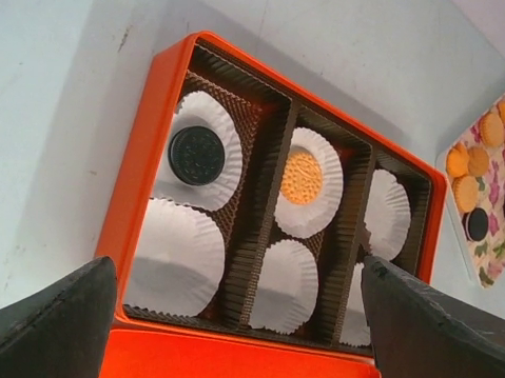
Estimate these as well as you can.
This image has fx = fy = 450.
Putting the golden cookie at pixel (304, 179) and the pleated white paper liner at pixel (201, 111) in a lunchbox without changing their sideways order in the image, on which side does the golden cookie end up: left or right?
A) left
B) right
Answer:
B) right
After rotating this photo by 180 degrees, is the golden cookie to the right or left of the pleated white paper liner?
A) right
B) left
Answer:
B) left
